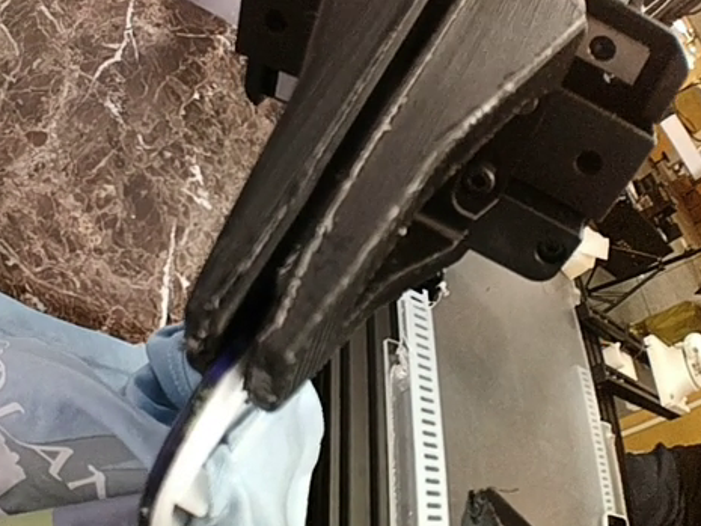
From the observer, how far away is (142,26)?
1.474 feet

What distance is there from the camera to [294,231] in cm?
6.1

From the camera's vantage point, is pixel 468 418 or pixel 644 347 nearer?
pixel 468 418

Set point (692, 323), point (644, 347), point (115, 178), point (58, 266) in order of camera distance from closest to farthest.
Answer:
1. point (58, 266)
2. point (115, 178)
3. point (644, 347)
4. point (692, 323)

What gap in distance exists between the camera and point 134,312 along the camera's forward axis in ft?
1.028

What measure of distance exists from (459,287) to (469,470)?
0.693ft

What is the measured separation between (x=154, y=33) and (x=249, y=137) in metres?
0.149

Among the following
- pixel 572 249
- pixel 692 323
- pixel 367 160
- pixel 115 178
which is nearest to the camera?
pixel 367 160

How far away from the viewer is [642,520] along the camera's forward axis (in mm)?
733

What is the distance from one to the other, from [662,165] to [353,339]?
16.168 feet

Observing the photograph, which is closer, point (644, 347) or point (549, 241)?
point (549, 241)

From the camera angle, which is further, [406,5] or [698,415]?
[698,415]

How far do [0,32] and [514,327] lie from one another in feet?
2.096

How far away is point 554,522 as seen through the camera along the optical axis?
49.9 centimetres

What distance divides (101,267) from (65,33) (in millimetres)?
234

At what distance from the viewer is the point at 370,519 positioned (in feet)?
1.160

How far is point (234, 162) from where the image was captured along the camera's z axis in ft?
1.455

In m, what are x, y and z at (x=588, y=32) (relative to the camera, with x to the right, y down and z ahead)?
(0.053, -0.049, 0.097)

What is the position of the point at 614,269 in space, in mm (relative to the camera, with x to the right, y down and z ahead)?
(1890, 51, 3389)

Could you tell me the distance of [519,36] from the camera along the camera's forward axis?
72 mm

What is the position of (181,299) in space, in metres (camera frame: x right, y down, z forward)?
(-0.116, 0.025, 0.342)

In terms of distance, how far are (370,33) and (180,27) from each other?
1.650ft

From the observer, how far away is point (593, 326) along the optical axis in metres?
0.797
